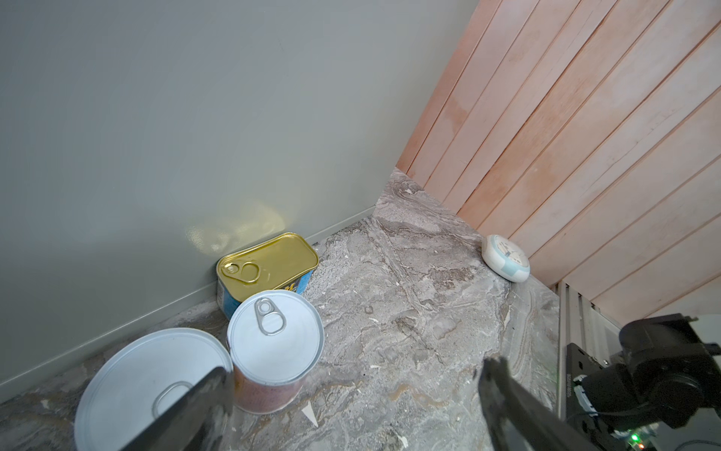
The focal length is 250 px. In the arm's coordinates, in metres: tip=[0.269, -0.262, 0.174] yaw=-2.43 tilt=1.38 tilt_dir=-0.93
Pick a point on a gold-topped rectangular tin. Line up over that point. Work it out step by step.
Gold-topped rectangular tin: pixel (267, 261)
Where the gripper would land: below the picture
Gap right in the picture ≈ -0.052 m
Gap up in the picture ≈ 0.146 m
Picture right, in the arm's axes = (cos(yaw), sin(yaw)) = (cos(-2.43), sin(-2.43)) = (-0.757, -0.653)
Picture up, in the arm's axes = (-sin(yaw), cos(yaw)) = (0.653, -0.757)
Move = gap right × picture right + gap up × picture up = -0.052 × (-0.757, -0.653) + 0.146 × (0.653, -0.757) = (0.135, -0.077) m
New position = tip + move = (0.269, -0.262) + (0.135, -0.077) = (0.404, -0.339) m
Length of the move = √(0.135² + (-0.077)²) = 0.155 m
Already lined up (within 0.02 m)? 0.155 ≥ 0.02, so no
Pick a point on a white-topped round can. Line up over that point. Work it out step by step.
White-topped round can: pixel (152, 382)
Where the gripper would land: below the picture
Gap right in the picture ≈ -0.091 m
Gap up in the picture ≈ 0.026 m
Picture right, in the arm's axes = (cos(yaw), sin(yaw)) = (cos(-2.43), sin(-2.43)) = (-0.757, -0.653)
Picture up, in the arm's axes = (-sin(yaw), cos(yaw)) = (0.653, -0.757)
Move = gap right × picture right + gap up × picture up = -0.091 × (-0.757, -0.653) + 0.026 × (0.653, -0.757) = (0.086, 0.040) m
New position = tip + move = (0.269, -0.262) + (0.086, 0.040) = (0.355, -0.222) m
Length of the move = √(0.086² + 0.040²) = 0.095 m
Already lined up (within 0.02 m)? 0.095 ≥ 0.02, so no
